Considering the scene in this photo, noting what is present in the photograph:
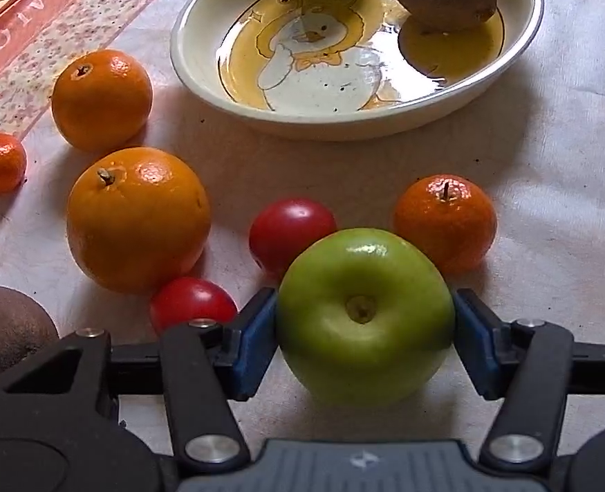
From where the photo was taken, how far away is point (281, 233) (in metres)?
0.189

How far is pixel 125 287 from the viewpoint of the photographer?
0.197 meters

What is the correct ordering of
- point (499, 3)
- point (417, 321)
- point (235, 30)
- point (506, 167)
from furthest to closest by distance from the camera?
point (235, 30), point (499, 3), point (506, 167), point (417, 321)

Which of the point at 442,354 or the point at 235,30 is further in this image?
the point at 235,30

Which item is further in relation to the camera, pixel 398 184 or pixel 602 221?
pixel 398 184

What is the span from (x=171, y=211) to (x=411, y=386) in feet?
0.361

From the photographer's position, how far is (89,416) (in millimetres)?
66

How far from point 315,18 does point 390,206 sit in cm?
14.3

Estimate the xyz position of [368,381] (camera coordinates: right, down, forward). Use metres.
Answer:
(0.015, 0.032, 0.119)

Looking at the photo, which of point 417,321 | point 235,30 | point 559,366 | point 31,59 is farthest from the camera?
point 31,59

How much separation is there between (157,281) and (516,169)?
15.5 cm

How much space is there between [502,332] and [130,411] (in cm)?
14.1

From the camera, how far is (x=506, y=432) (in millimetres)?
63

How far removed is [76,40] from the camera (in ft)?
1.175

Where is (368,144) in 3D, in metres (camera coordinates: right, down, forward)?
(0.030, -0.046, 0.232)

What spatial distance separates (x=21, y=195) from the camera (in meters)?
0.273

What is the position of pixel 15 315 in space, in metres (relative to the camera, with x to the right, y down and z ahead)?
(-0.107, 0.029, 0.170)

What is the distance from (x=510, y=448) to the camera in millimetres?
59

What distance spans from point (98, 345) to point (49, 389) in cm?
1.3

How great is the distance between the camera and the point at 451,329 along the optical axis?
0.123m

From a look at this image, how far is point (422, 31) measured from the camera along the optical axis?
0.848ft

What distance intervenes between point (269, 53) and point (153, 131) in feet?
0.257

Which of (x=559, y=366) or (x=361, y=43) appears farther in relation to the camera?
(x=361, y=43)
